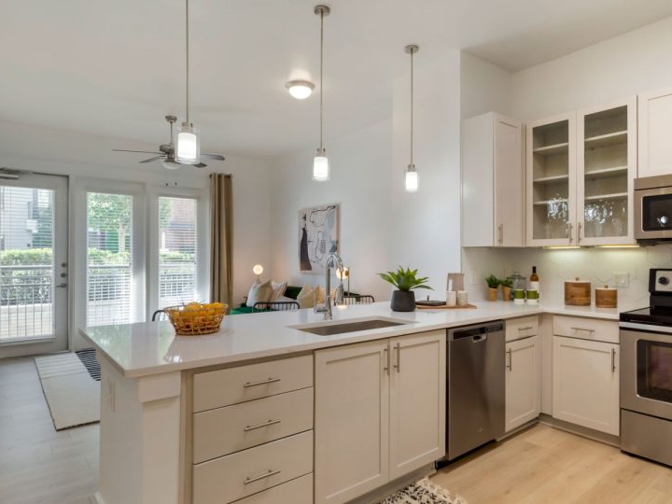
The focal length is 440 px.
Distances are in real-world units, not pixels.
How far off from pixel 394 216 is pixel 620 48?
2116 millimetres

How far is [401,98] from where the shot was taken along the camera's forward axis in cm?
385

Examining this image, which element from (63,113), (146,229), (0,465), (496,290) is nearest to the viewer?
(0,465)

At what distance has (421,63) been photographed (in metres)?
3.58

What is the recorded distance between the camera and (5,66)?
3854 mm

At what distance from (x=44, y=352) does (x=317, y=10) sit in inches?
212

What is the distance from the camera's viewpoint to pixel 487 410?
2.60 m

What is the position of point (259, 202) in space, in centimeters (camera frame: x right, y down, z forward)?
(-125, -83, 734)

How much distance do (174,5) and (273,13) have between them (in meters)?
0.63

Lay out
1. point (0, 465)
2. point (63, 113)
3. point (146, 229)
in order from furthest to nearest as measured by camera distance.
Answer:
point (146, 229), point (63, 113), point (0, 465)

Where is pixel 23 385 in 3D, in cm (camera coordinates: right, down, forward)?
(-297, 128, 436)

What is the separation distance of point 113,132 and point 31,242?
5.58 ft

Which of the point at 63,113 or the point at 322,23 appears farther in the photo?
the point at 63,113

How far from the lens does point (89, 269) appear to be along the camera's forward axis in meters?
5.97

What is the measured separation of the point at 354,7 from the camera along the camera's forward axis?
280 centimetres

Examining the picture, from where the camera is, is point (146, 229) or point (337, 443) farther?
point (146, 229)

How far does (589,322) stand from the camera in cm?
274

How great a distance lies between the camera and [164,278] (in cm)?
653

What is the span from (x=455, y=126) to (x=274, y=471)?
107 inches

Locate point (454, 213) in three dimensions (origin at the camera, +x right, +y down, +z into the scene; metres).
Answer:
(0.93, -0.30, 3.35)

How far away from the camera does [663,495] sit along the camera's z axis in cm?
211

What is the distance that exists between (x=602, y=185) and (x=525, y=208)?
56 cm

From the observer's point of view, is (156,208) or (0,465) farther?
(156,208)
